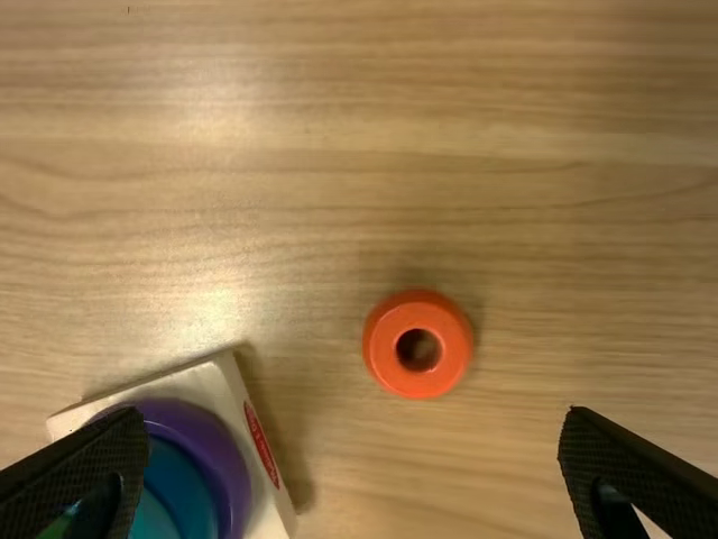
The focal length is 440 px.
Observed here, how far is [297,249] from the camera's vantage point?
187 mm

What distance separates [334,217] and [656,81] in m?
0.14

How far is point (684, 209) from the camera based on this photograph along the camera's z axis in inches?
6.73

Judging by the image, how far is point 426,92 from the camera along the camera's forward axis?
17.6 cm

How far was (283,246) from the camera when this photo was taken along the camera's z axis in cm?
18.7

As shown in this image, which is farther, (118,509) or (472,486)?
(472,486)

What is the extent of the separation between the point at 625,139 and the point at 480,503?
164mm

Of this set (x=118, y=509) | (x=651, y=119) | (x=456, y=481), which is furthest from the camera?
(x=456, y=481)

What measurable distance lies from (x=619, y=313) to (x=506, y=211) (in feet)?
0.21

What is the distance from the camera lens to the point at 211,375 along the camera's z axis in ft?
0.57

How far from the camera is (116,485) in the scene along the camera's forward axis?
0.08m

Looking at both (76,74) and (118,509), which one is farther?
(76,74)

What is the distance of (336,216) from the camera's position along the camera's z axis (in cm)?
18.4

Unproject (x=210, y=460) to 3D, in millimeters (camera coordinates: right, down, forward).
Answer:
(-52, 69, 158)

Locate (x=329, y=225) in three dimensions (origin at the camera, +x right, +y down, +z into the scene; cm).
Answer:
(-1.0, -2.0, 18.4)

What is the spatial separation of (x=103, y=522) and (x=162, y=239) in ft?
0.43

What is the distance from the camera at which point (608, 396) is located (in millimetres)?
180

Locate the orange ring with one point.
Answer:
(419,344)
